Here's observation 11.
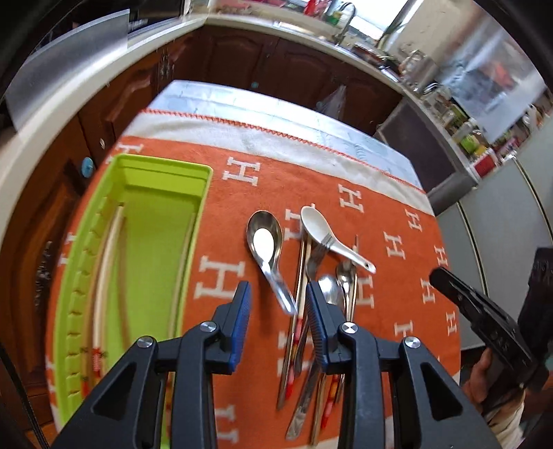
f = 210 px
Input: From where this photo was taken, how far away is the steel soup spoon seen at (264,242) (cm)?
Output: Maybe 23.2cm.
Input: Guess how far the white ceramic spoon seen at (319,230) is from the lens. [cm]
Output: It's roughly 25.1cm from the lens.
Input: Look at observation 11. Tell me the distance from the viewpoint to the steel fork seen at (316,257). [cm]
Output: Roughly 24.3cm.
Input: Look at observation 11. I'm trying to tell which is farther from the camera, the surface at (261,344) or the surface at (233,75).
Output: The surface at (233,75) sits farther back.
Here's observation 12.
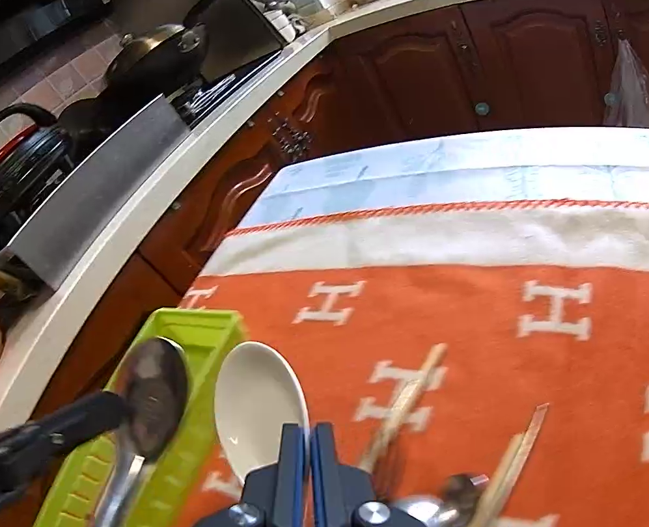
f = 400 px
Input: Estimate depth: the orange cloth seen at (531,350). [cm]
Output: It's roughly 20.8cm from the lens.
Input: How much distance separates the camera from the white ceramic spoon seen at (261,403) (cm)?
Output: Roughly 12.6cm.
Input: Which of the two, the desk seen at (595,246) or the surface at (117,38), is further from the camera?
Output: the surface at (117,38)
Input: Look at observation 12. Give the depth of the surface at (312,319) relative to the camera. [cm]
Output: I'd estimate 31.0cm.
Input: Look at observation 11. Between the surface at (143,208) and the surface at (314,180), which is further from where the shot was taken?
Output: That's the surface at (314,180).
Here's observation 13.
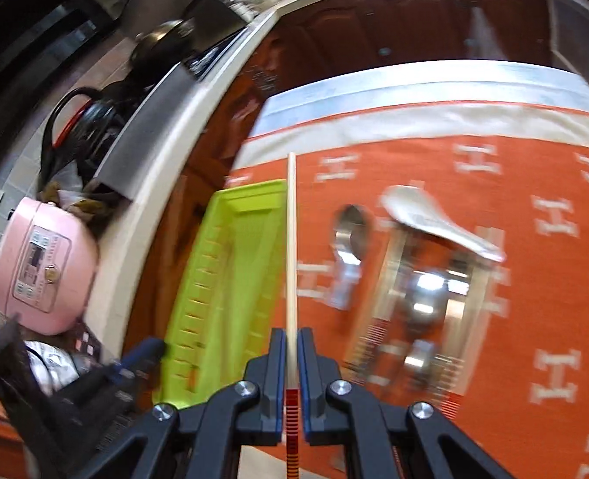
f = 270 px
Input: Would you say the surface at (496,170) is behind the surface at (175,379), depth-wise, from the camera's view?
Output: no
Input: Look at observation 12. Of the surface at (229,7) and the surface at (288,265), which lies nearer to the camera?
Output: Going with the surface at (288,265).
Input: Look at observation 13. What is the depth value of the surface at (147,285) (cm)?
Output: 38.5cm, roughly.
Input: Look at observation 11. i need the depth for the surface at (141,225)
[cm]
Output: It's roughly 19.4cm from the lens.
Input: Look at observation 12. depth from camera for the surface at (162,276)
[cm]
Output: Approximately 51.4cm.
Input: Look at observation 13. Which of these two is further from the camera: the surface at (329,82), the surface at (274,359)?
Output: I think the surface at (329,82).
